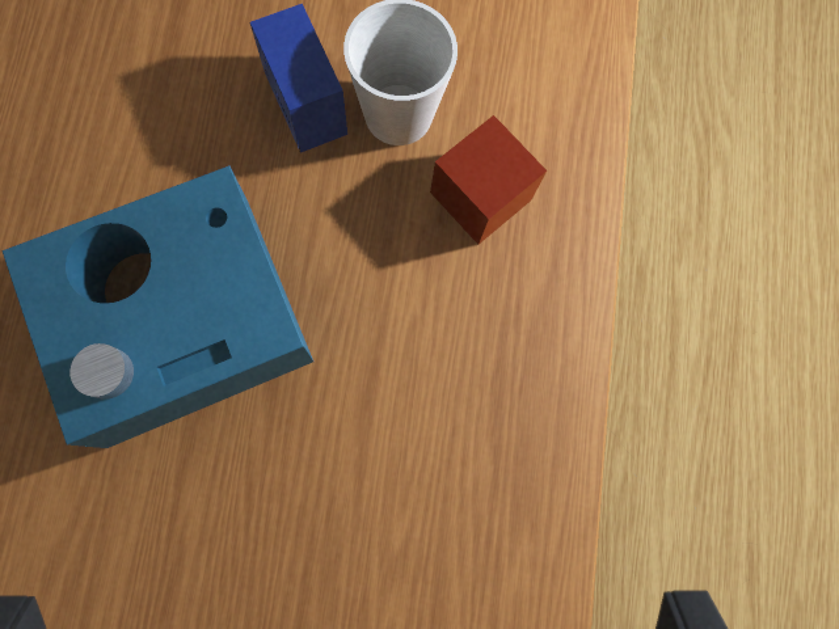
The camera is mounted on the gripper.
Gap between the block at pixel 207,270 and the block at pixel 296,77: 5.1 cm
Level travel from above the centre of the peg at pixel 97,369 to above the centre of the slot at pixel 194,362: 4.9 cm
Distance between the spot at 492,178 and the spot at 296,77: 13.9 cm
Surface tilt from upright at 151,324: 90 deg
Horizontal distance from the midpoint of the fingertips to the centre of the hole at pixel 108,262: 21.6 cm
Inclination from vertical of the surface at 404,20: 8 deg
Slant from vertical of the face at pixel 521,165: 90 deg
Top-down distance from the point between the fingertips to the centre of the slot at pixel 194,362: 13.7 cm
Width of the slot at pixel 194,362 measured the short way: 1.2 cm
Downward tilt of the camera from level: 77 deg
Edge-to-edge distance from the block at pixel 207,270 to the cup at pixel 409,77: 9.2 cm
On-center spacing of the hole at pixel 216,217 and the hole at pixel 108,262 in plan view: 6.8 cm
